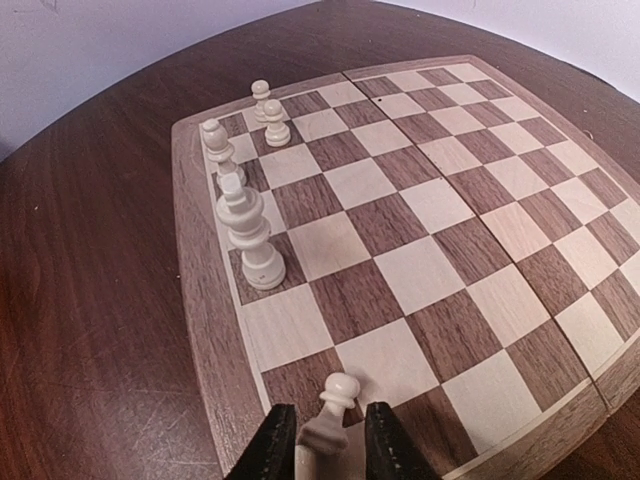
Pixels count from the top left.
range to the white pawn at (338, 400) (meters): 0.11
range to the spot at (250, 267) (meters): 0.13
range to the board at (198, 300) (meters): 0.14
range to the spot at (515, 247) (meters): 0.14
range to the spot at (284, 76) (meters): 0.32
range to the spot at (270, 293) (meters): 0.14
